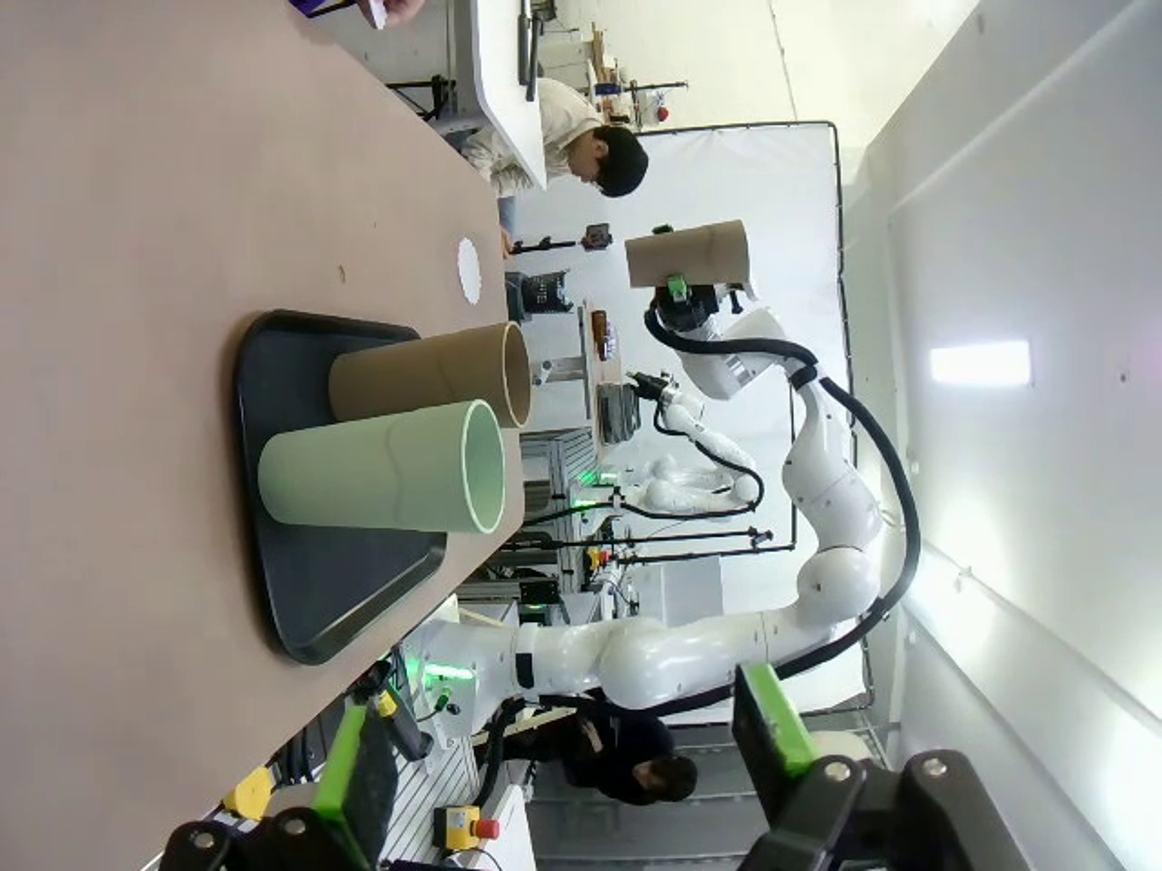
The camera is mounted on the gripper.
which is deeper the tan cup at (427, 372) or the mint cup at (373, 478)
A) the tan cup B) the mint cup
A) the tan cup
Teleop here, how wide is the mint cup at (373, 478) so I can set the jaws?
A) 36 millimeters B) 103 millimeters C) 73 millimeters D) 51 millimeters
C) 73 millimeters
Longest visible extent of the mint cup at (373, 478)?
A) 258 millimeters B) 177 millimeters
B) 177 millimeters
